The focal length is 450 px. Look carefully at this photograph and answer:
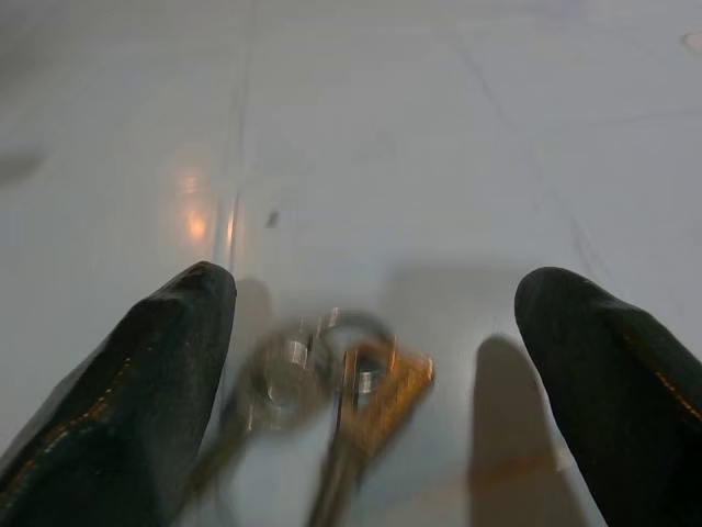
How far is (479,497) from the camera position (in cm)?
9.1

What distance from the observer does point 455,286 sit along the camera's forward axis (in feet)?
0.42

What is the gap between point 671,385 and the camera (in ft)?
0.20

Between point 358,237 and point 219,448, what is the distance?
0.07m

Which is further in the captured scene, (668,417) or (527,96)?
(527,96)

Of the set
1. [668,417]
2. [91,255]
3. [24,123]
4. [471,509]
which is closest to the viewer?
[668,417]

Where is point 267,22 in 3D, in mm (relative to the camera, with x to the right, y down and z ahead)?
(-44, -125, 239)

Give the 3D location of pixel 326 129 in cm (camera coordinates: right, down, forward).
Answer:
(-1.0, -5.1, 18.0)

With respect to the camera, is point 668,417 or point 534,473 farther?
point 534,473

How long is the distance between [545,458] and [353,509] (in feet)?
0.14

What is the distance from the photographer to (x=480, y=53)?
217mm

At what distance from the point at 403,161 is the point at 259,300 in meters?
0.08

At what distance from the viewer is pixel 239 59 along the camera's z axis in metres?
0.22

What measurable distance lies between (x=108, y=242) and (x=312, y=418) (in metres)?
0.09

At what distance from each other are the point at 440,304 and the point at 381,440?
0.05m

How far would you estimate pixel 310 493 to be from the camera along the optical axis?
0.09m

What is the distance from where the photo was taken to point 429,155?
0.553 ft

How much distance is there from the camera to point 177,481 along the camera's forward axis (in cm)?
7.3

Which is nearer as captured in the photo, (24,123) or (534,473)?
(534,473)

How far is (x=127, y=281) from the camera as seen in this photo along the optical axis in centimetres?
13.2

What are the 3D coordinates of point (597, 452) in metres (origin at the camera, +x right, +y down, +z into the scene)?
(0.040, 0.032, 0.073)

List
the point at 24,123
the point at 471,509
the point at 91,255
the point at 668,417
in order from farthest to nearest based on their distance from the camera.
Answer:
the point at 24,123 > the point at 91,255 > the point at 471,509 > the point at 668,417
